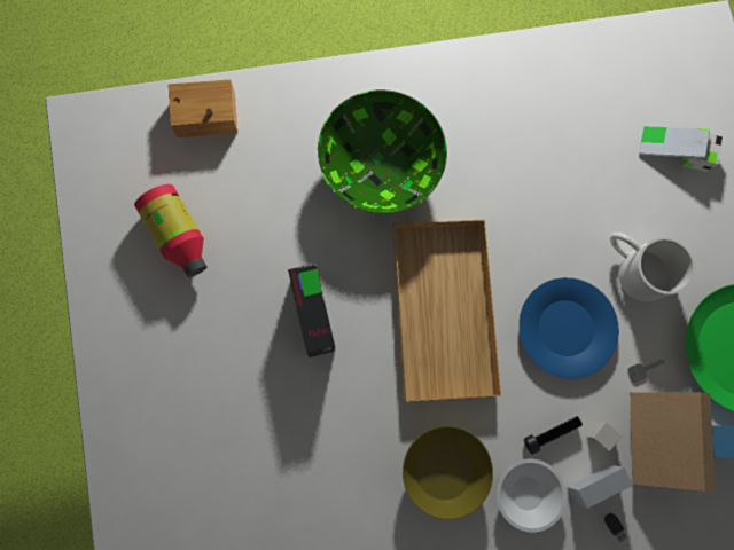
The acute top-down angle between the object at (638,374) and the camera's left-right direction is 22°.
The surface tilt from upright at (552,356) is 67°.
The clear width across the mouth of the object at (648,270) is 7.1 centimeters.
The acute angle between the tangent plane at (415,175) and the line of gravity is 45°.
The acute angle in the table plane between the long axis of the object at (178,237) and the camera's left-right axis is 59°.
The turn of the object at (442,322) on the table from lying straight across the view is 87°.
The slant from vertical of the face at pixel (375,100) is 30°.
